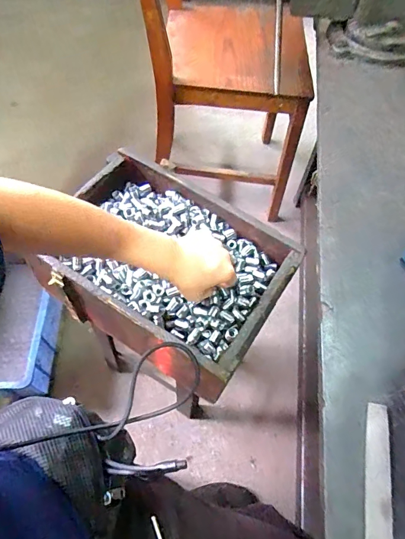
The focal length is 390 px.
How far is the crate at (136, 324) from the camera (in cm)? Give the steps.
Endpoints: (75, 196), (270, 314)
True span ≈ 34.5 cm
Span in pixels = √((270 − 75)² + (314 − 196)²) = 228 px
Distance from the camera = focal length × true span / span in pixels = 390 × 34.5 / 228 = 59.0 cm
